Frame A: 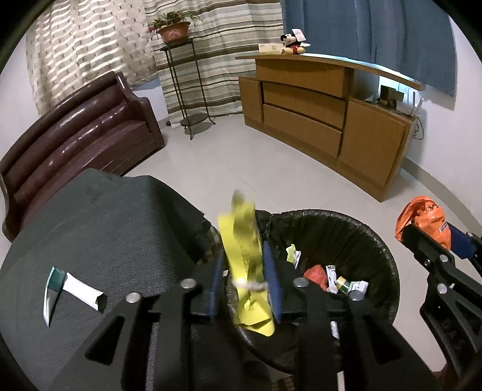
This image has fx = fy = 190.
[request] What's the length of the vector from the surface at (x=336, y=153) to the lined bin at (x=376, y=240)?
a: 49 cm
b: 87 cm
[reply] b
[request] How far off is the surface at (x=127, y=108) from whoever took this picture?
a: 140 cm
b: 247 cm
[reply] a
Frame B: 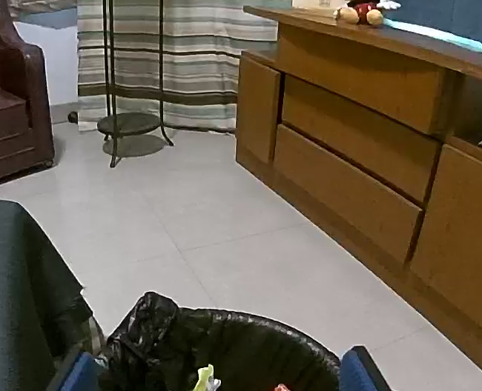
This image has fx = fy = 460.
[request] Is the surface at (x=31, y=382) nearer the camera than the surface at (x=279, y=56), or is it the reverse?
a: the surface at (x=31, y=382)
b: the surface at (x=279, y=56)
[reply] a
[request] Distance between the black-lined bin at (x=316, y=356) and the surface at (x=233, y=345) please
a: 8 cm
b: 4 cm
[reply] a
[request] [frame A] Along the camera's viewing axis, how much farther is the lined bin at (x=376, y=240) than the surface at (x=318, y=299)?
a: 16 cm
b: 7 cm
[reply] a
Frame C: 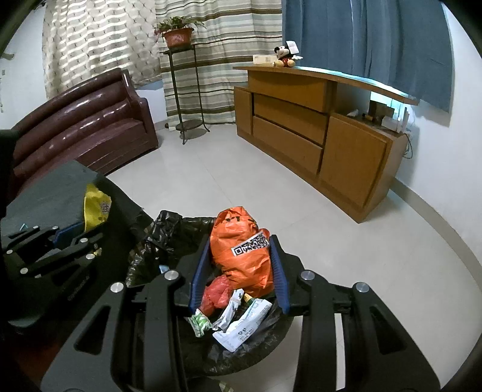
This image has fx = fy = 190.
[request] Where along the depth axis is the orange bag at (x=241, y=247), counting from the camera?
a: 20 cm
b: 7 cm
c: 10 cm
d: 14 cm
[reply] c
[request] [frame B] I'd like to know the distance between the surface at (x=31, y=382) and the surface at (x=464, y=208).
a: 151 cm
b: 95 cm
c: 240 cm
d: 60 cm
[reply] b
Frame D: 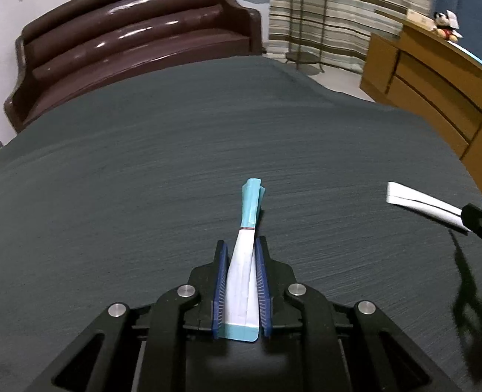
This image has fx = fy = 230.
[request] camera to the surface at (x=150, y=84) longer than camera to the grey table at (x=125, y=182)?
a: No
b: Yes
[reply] b
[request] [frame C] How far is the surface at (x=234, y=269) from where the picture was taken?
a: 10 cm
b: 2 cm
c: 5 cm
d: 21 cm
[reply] a
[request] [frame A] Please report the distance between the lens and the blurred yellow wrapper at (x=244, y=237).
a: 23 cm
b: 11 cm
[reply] b
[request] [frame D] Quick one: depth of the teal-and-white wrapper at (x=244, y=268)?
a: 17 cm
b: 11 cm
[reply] b
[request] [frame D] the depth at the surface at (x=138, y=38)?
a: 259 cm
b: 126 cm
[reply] b
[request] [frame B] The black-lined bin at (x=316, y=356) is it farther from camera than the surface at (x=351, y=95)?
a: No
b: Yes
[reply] a
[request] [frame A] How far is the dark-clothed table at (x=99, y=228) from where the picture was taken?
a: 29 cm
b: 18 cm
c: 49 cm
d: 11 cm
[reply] b
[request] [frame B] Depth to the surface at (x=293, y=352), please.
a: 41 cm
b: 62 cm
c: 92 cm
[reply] a
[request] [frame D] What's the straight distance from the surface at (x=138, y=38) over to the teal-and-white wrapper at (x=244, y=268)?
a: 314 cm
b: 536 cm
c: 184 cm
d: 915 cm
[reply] c
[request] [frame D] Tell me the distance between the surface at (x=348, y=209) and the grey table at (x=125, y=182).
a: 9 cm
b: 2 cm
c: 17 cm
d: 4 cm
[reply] c
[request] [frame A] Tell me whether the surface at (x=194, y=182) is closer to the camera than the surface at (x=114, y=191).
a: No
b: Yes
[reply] a
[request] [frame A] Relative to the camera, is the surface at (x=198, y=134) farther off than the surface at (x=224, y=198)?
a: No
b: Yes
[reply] b
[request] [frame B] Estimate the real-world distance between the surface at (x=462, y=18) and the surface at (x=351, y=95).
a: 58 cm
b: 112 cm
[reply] a
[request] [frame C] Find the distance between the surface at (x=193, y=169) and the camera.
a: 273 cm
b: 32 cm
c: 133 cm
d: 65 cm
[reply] c
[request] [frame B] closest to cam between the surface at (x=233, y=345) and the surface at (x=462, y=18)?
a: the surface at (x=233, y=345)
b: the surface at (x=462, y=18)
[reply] a
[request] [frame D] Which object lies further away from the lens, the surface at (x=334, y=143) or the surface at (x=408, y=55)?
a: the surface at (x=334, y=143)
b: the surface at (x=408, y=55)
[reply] b
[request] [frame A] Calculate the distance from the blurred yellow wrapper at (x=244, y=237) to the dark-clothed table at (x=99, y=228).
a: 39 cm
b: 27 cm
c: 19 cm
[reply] c
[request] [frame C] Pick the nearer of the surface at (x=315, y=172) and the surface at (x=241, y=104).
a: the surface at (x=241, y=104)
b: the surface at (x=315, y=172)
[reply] b
